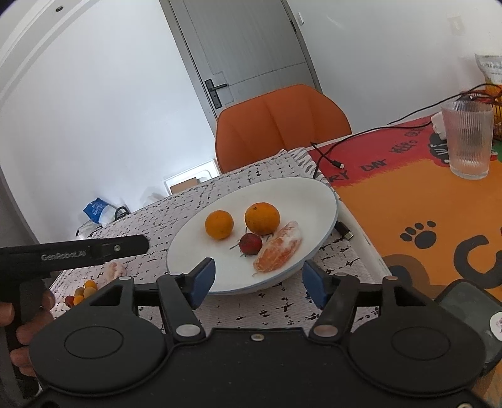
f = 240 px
How wide does the hand have to open to take the larger orange @ x=262, y=217 in cm? -> about 4.1 cm
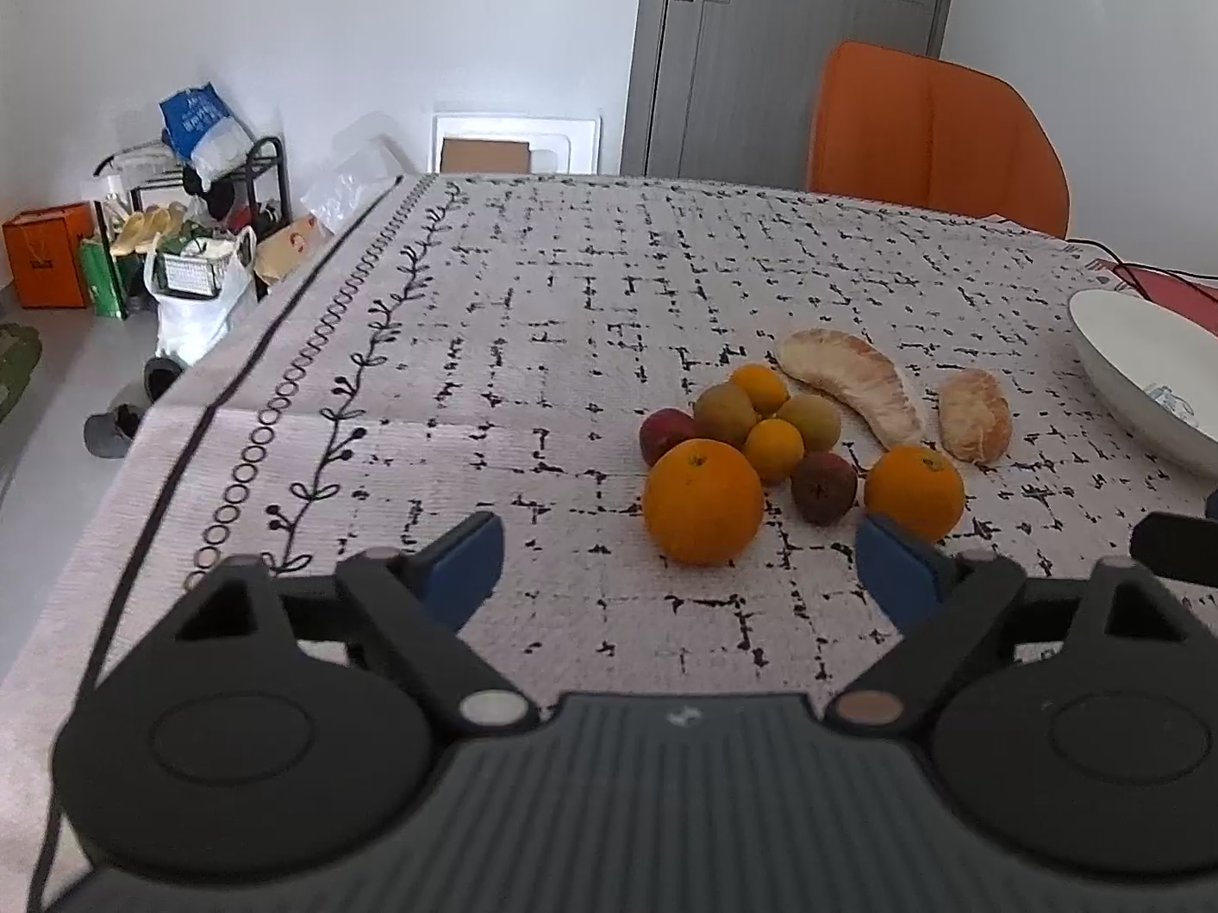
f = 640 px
How wide does the hand have to open to take the big orange @ x=701, y=499 in cm? -> about 4.0 cm
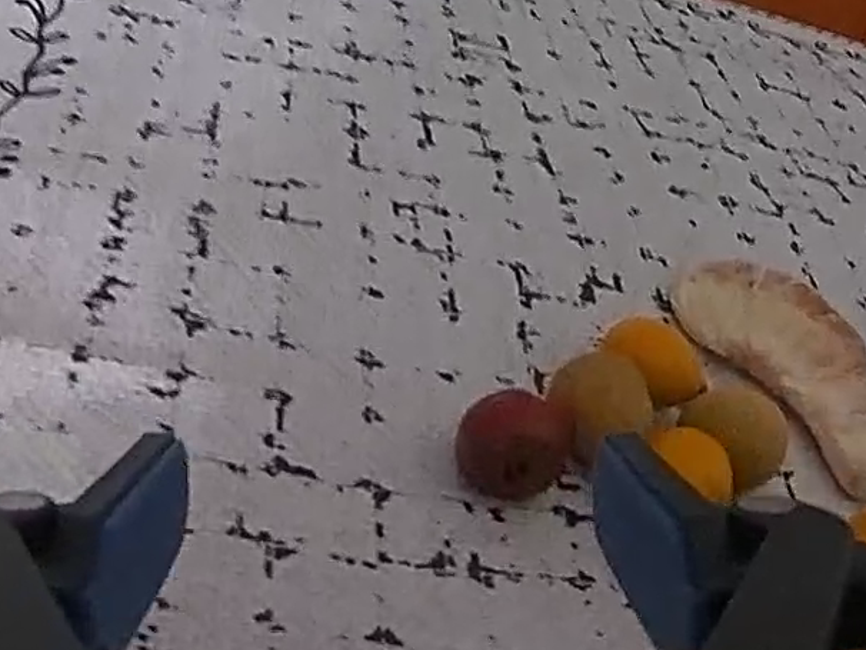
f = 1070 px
How wide does the hand have to open to take the dark red fruit @ x=515, y=445 in cm? -> about 2.6 cm
